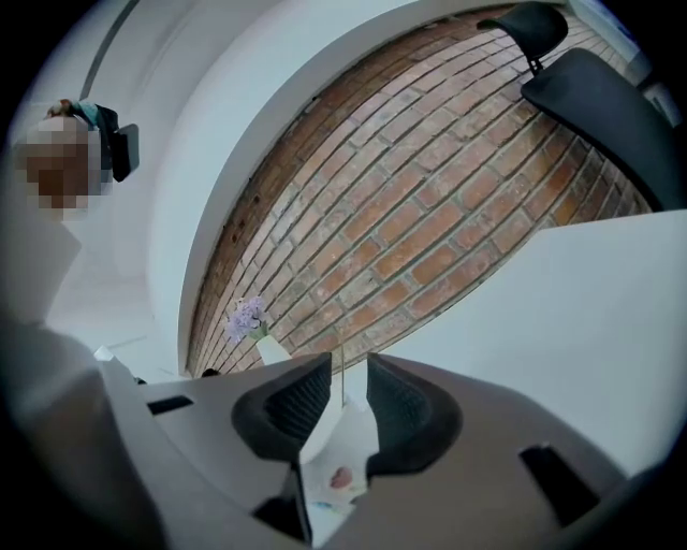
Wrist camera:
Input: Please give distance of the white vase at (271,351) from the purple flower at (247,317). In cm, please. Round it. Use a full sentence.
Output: A straight line from the white vase at (271,351) to the purple flower at (247,317) would be 11 centimeters long.
